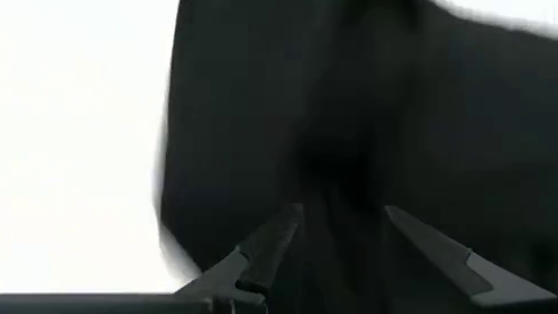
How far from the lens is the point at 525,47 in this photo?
0.779ft

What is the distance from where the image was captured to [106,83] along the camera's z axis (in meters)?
0.23

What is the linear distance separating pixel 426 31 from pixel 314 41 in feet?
0.25

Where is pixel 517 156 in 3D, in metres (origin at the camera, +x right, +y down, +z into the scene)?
(0.151, 0.000, 0.222)

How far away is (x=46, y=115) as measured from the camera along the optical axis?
22.2 centimetres

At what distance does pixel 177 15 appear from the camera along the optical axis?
235 millimetres

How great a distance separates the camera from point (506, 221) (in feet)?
0.71

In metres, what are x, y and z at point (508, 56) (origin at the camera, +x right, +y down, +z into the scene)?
(0.154, -0.067, 0.235)

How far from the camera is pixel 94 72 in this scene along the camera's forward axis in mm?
228

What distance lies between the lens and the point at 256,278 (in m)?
0.06

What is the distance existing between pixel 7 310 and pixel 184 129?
0.616 ft

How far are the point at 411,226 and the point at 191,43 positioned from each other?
0.19 m

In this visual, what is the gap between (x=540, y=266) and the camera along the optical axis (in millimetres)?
213

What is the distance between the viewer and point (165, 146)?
0.22m

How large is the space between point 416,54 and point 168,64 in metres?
0.16

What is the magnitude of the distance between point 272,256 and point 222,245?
0.14m

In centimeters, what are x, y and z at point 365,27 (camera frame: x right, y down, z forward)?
(5.6, -8.3, 23.4)
